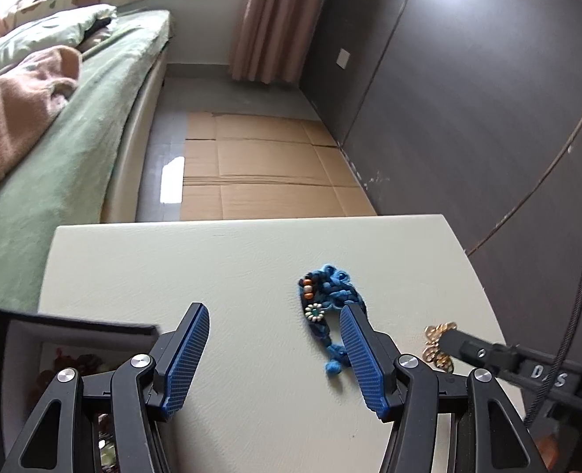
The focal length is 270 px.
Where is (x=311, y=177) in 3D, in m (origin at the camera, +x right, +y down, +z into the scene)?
(0.081, -0.226, 1.020)

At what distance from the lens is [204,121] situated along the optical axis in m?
1.085

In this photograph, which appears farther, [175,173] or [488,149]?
[175,173]

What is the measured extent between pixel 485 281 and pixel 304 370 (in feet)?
2.047

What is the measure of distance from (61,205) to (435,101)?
895 millimetres

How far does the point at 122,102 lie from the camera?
40.9cm

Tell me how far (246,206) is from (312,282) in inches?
26.91

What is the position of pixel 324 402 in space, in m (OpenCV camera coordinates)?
(0.025, 0.115, 0.162)

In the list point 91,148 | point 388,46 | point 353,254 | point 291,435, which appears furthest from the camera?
point 388,46

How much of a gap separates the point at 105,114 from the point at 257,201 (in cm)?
58.7

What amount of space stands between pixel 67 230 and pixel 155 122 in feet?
3.437

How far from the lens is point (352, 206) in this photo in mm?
981

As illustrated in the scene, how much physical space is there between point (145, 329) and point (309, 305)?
0.117 meters

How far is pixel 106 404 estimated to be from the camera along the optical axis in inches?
2.23

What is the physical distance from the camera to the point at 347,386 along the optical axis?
17.3 cm

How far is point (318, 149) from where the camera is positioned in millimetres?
1151

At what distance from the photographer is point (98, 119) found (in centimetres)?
29.8

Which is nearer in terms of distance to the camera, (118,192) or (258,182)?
(118,192)

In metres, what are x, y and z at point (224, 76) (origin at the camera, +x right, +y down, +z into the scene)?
(-0.392, -0.977, 1.414)

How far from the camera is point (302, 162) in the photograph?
1.066 metres

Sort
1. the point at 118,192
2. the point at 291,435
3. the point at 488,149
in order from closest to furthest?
the point at 291,435 < the point at 118,192 < the point at 488,149

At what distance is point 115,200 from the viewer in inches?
16.46

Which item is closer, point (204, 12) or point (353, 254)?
point (353, 254)
